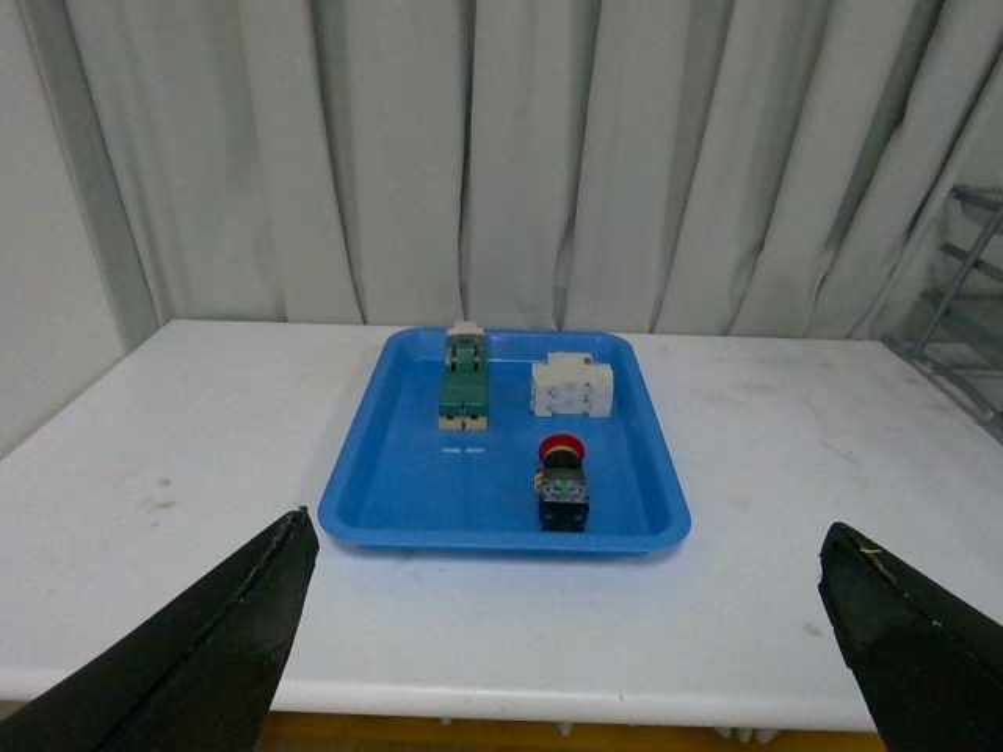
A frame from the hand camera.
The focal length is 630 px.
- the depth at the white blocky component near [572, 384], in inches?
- about 22.9 inches
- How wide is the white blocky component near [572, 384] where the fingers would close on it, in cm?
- about 7.4 centimeters
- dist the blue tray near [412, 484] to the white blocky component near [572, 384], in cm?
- about 17.6 centimeters
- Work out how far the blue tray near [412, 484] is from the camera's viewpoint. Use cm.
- about 51.0 centimeters
